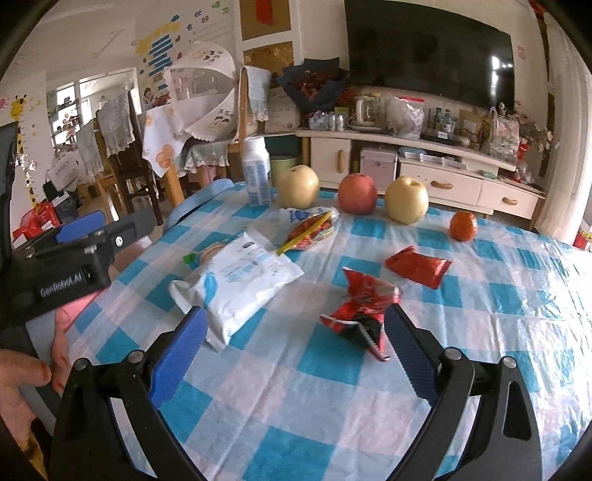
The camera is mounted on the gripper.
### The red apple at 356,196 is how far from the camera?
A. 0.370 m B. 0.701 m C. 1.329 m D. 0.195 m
A

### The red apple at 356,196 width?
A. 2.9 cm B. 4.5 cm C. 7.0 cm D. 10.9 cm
C

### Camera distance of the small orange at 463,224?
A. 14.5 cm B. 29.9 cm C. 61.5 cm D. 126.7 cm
B

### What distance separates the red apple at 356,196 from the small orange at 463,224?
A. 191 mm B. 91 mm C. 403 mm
A

